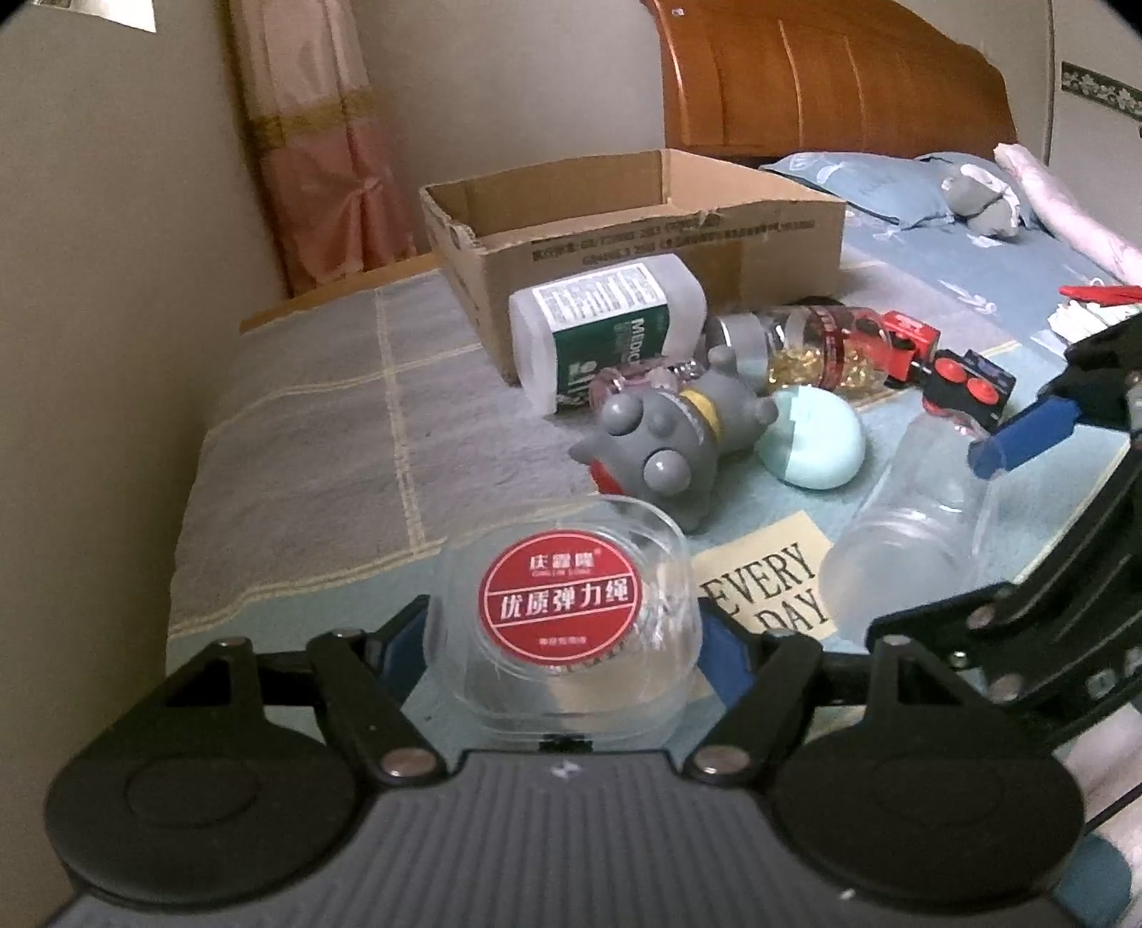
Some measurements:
Question: If the wooden headboard at x=759, y=78 is the target, which direction of camera turn would correct the aim, left or right?
A: right B: left
Answer: A

Question: If this photo were placed immediately to the right of another photo, would the wooden headboard at x=759, y=78 be closer to the join than to this photo's outer edge?
A: no B: yes
Answer: A

